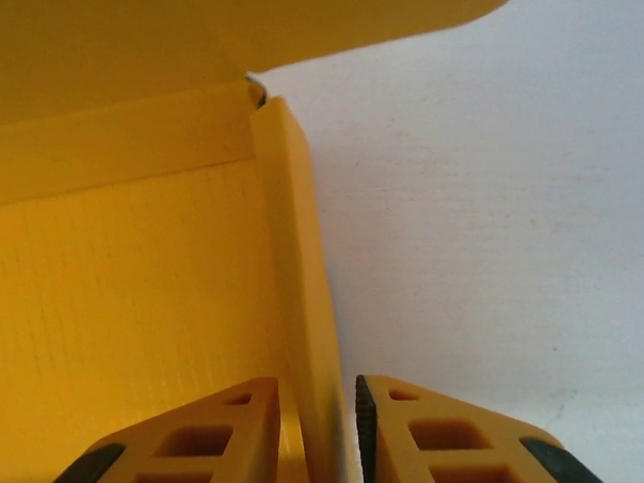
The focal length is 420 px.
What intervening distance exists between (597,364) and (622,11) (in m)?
0.091

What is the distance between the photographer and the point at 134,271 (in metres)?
0.115

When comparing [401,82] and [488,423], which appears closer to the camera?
[488,423]

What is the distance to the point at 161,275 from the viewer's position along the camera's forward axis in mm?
114

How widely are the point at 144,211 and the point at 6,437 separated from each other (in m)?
0.078

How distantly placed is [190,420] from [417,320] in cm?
6.3

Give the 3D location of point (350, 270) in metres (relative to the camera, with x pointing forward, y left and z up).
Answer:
(0.111, -0.008, -0.008)

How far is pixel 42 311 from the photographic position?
0.117 meters

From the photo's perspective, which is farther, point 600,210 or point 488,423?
point 600,210

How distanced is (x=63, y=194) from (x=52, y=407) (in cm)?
6.1

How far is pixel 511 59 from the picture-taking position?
0.106m

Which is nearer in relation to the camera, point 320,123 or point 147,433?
point 147,433

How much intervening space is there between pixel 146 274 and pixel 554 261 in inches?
4.33

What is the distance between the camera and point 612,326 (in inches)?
4.28

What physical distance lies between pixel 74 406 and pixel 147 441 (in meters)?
0.070

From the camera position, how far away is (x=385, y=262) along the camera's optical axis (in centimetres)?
11.1

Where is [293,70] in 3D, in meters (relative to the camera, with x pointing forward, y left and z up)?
(0.109, 0.007, 0.045)

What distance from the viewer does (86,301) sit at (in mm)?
116

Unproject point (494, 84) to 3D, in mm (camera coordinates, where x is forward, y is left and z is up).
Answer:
(107, -45, 41)

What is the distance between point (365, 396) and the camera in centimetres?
8.3

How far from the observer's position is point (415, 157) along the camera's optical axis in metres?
0.109
